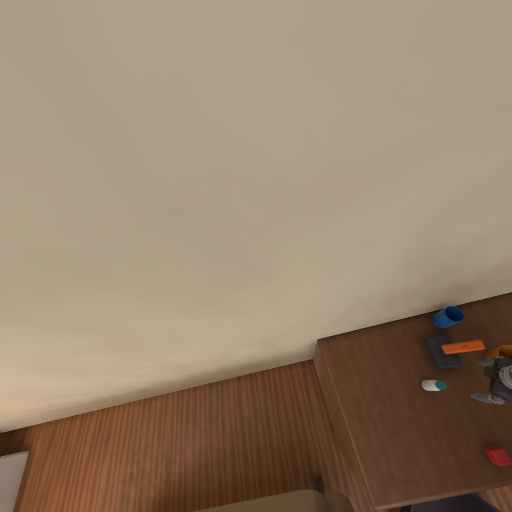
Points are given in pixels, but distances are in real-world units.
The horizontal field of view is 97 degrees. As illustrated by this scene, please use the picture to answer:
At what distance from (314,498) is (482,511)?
3.008 ft

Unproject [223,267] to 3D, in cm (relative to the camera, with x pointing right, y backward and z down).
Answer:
(-5.4, -37.1, 1.9)

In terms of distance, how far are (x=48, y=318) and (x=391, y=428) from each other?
1.20 meters

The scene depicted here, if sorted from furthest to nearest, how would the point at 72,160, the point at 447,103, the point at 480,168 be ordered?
the point at 480,168, the point at 447,103, the point at 72,160

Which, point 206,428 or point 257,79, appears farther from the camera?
point 206,428

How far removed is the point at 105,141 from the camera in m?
0.18

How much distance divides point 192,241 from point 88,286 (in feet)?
0.61

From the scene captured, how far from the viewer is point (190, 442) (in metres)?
1.74

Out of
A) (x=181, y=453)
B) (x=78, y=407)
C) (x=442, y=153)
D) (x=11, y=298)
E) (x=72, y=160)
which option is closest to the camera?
(x=72, y=160)

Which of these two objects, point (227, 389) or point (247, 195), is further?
point (227, 389)

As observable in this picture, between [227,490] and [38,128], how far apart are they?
2218 millimetres

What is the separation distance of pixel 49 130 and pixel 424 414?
133.5 centimetres

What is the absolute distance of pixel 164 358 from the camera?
833mm

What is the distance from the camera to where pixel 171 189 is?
0.740 ft

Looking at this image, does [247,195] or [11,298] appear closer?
[247,195]

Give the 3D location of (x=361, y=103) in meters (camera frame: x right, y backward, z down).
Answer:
(0.090, -0.190, -0.130)

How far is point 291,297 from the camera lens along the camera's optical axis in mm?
551

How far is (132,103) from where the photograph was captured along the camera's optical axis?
0.523ft

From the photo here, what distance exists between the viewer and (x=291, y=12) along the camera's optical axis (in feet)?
0.45

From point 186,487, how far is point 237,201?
224.1cm

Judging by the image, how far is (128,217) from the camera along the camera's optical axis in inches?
9.64

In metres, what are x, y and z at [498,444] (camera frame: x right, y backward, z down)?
(0.895, -0.826, 0.696)

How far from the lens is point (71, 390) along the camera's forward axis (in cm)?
100.4
